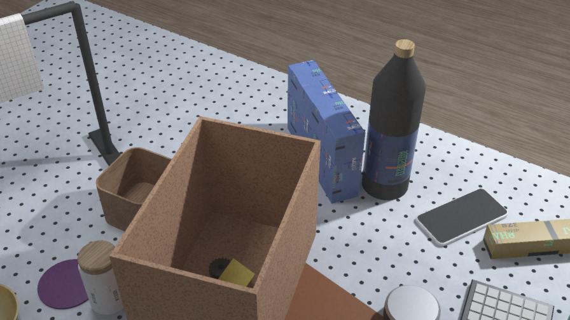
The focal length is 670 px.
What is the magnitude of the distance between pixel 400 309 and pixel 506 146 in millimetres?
1642

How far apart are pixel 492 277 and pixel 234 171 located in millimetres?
464

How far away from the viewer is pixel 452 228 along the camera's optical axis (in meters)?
1.17

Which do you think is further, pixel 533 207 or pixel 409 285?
pixel 533 207

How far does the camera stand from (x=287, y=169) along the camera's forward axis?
42.42 inches

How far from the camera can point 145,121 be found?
140.2cm

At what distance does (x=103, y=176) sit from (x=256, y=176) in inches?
10.70

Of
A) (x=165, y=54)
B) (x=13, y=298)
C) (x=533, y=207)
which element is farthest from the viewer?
(x=165, y=54)

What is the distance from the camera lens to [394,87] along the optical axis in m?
1.07

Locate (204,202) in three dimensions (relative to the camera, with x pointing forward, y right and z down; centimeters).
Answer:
(115.6, -14.0, 7.4)

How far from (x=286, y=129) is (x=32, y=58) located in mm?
518

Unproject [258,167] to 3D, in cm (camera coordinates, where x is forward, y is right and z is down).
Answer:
(109.5, -4.3, 1.3)

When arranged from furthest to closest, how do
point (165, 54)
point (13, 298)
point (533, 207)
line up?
point (165, 54), point (533, 207), point (13, 298)

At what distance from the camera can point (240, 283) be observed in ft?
3.49

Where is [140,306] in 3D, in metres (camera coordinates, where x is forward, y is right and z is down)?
(0.917, -0.199, 0.202)

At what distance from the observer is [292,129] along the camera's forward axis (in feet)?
4.43

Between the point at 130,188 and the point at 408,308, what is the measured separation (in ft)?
1.84

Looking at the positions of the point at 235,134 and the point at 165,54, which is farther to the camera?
the point at 165,54

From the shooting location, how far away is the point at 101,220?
3.929 feet

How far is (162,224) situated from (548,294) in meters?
0.63

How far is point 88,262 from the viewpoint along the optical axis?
3.213 feet

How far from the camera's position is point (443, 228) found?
3.849 ft
